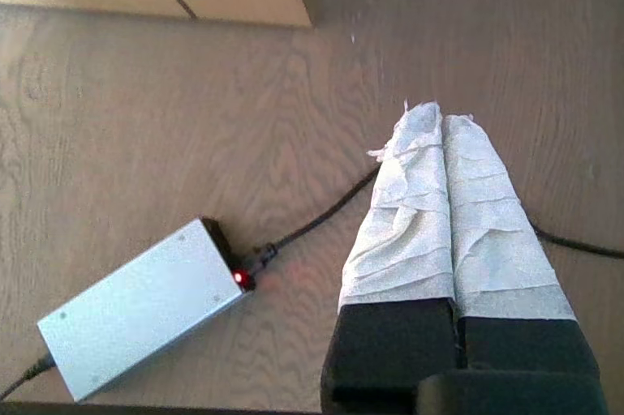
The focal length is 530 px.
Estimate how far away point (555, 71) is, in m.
0.70
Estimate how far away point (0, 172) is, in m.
0.69
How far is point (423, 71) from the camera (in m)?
0.70
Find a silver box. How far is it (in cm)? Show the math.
Pixel: (174, 287)
Edges: (56, 362), (220, 257)
Apparent span = √((220 − 56)² + (362 − 257)²) = 195 px
Physical span ≈ 21.7 cm
Depth = focal length × physical span / apparent span = 530 × 21.7 / 195 = 59.0 cm
